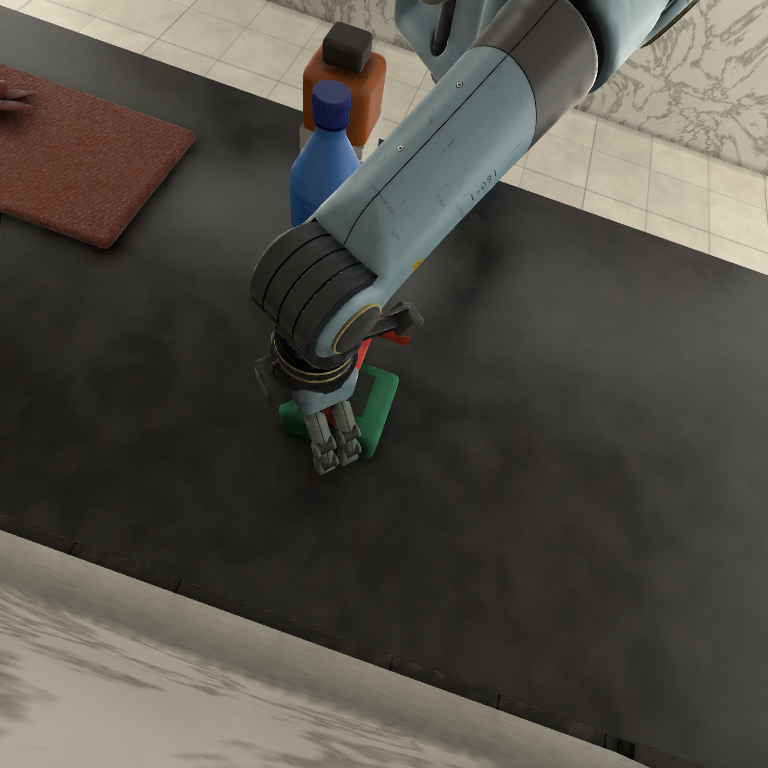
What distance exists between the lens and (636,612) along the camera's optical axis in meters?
0.509

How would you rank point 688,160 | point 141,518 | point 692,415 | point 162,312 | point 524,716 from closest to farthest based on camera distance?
point 141,518 → point 162,312 → point 692,415 → point 524,716 → point 688,160

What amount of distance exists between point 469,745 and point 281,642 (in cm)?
52.0

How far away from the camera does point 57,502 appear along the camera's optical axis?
473 millimetres

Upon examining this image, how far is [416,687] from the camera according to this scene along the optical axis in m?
1.018

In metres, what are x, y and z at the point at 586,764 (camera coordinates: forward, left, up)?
(0.738, -0.318, -0.597)

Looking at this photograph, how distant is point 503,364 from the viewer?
0.620m

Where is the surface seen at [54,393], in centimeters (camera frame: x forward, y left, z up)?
(51.9, 36.4, -1.0)

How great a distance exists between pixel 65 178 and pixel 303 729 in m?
0.697

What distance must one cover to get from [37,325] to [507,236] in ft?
2.093

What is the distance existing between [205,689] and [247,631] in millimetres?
624

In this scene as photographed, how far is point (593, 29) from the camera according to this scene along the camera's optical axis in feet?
0.875

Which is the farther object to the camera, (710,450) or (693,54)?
(693,54)

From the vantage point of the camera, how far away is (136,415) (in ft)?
1.710

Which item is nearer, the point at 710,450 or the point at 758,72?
the point at 710,450

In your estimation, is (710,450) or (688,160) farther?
(688,160)

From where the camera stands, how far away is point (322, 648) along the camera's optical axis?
45.74 inches

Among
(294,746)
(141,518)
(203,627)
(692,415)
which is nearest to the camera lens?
(294,746)

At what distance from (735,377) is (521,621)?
473 millimetres

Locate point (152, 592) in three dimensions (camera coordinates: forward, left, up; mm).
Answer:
(1013, 499, -449)

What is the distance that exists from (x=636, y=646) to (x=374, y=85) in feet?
2.191

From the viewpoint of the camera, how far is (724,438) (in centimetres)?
62.0

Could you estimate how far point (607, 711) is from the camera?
464 millimetres
